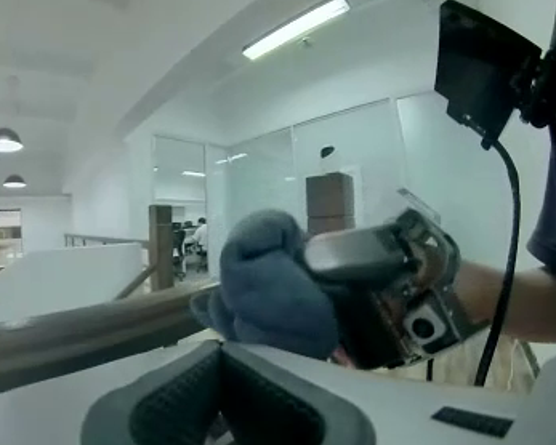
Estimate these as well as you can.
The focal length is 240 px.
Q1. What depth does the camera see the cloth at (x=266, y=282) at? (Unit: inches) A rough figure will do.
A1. 5

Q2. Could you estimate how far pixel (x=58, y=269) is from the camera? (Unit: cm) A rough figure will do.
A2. 110

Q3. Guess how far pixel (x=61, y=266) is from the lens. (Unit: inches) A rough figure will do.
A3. 44

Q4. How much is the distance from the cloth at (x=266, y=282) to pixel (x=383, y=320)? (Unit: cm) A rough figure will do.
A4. 10

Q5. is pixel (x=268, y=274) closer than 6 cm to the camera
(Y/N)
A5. N

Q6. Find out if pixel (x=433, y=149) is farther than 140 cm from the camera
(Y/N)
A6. Y

